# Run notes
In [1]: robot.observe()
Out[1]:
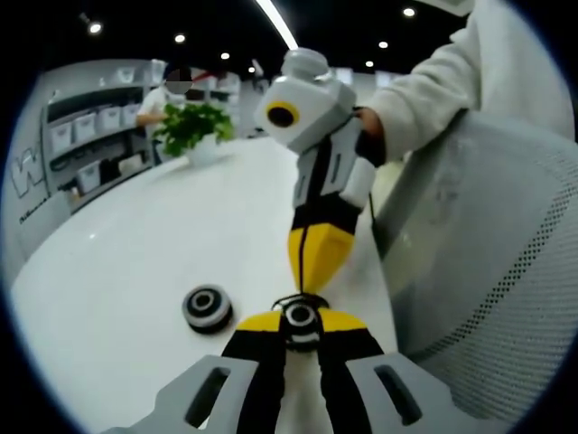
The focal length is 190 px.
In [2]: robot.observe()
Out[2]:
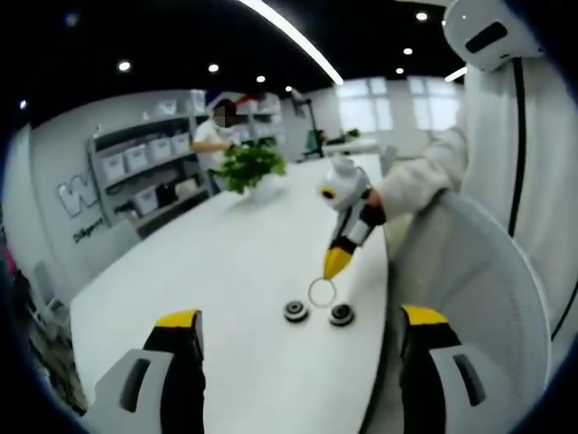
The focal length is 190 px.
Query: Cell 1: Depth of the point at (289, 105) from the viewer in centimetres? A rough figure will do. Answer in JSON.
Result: {"result_cm": 13}
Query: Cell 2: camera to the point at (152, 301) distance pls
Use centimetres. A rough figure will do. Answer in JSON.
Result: {"result_cm": 39}
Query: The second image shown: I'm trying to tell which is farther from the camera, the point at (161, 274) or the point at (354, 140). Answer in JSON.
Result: {"result": "point at (354, 140)"}
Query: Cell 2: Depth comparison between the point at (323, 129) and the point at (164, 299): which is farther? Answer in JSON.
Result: {"result": "point at (323, 129)"}
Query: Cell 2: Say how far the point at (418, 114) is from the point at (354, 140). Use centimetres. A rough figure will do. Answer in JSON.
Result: {"result_cm": 222}
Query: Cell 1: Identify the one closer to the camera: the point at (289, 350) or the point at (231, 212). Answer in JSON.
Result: {"result": "point at (289, 350)"}
